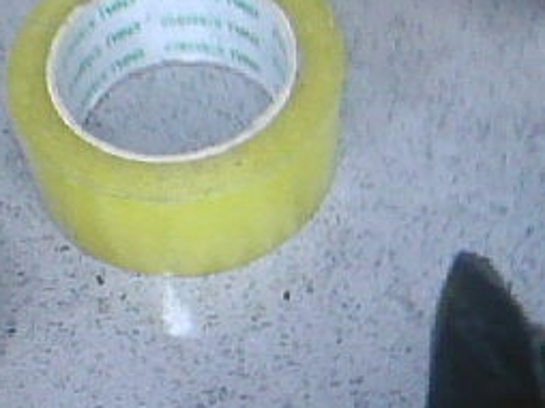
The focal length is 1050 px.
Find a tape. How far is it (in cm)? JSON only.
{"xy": [194, 213], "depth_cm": 31.7}
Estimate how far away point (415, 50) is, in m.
0.394
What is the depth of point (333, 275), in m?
0.343
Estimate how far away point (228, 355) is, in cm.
33.1
